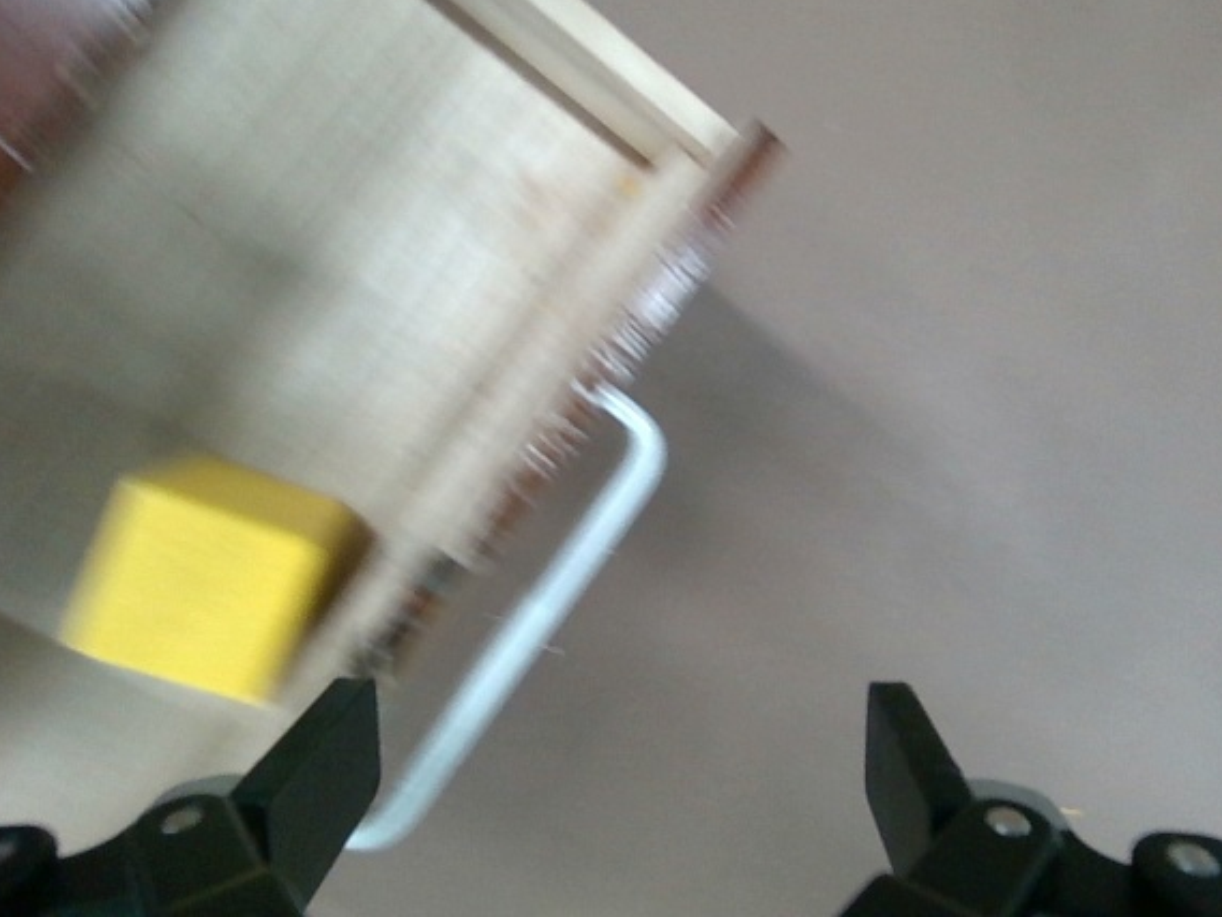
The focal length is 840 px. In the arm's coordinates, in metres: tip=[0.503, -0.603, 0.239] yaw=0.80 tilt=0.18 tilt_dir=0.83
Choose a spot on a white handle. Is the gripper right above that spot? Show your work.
White handle: at (621, 499)
Spot straight below the gripper: (561, 499)
Offset right in the image ~ 0.029 m
Offset up in the image ~ -0.001 m
Image right, in the arm's axes = (cos(yaw), sin(yaw)) = (cos(0.80), sin(0.80)) = (0.697, 0.717)
Image up, in the arm's axes = (-sin(yaw), cos(yaw)) = (-0.717, 0.697)
Move = offset right * image right + offset up * image up = 0.029 * (0.697, 0.717) + (-0.001) * (-0.717, 0.697) = (0.021, 0.020) m
New position = tip + move = (0.503, -0.603) + (0.021, 0.020) = (0.524, -0.583) m
Length of the move = sqrt(0.021**2 + 0.020**2) = 0.029 m
Lined up (within 0.02 m)? 0.029 >= 0.02, so no
